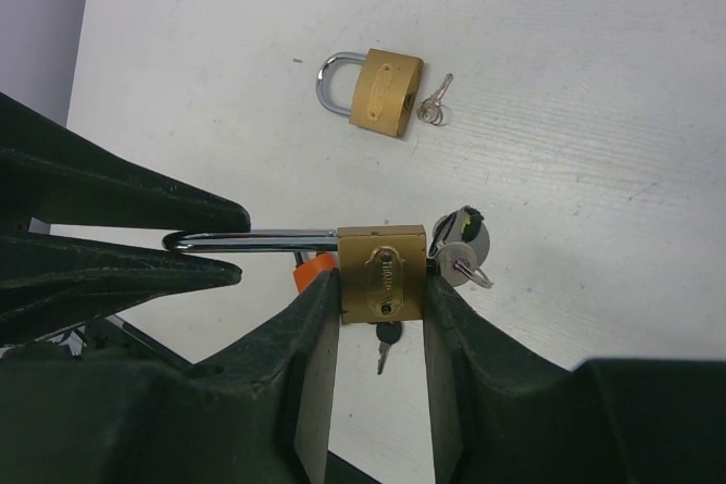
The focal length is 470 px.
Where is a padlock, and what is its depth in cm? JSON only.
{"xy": [376, 113], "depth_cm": 39.8}
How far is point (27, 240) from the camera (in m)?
0.12
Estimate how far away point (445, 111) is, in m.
0.39
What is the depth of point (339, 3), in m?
0.44
